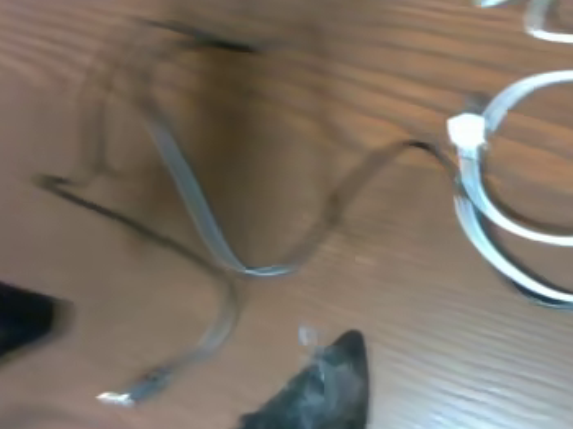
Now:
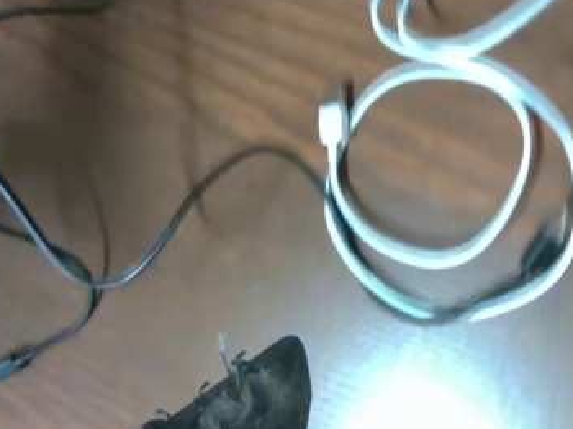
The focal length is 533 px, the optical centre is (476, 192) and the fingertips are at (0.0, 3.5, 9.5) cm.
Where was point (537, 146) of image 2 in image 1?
out of view
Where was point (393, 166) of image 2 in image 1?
[528, 162]
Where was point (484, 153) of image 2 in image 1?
out of view
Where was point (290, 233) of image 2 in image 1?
[427, 233]
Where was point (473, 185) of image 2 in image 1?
out of view
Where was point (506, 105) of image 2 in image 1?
out of view
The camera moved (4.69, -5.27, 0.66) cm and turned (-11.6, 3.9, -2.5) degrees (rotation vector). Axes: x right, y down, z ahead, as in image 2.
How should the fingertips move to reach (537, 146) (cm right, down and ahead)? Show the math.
Match in image 1: out of view, so can't triangulate
Depth by eye ≈ 22.5 cm
Right of the camera = (x - centre x) · depth / focal length = (537 - 476) · 22.5 / 533 = 2.6 cm
Down from the camera = (y - centre y) · depth / focal length = (146 - 192) · 22.5 / 533 = -1.9 cm
From the fingertips = (right, down, depth) - fingertips = (2.6, -1.9, 22.5) - (0.0, 3.5, 9.5) = (2.6, -5.4, 13.0) cm
Would the fingertips close on that exact spot? no
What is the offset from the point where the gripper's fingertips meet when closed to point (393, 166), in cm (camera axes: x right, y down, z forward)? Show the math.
Match in image 1: (528, 162)
Lens distortion: small
With the camera's turn undone = (528, 162) rotated by (11.6, -3.9, 2.5) degrees = (496, 53)
Disparity in y = 53 - 166 = -113 px
Pixels from centre = 53 - 192 = -139 px
Depth = (focal length · move down - pixels from centre · move ahead) / disparity = (533 · (-5.27) - (-139) · 0.66) / (-113) = (-2808.91 - (-91.74)) / (-113) = -2717.17 / (-113) = 24.0 cm
Right of the camera = (x - centre x) · depth / focal length = (393 - 476) · 24.0 / 533 = -3.7 cm
Down from the camera = (y - centre y) · depth / focal length = (166 - 192) · 24.0 / 533 = -1.2 cm
From the fingertips = (right, down, depth) - fingertips = (-3.7, -1.2, 24.0) - (0.0, 3.5, 9.5) = (-3.7, -4.7, 14.5) cm
Would the fingertips close on that exact spot? no
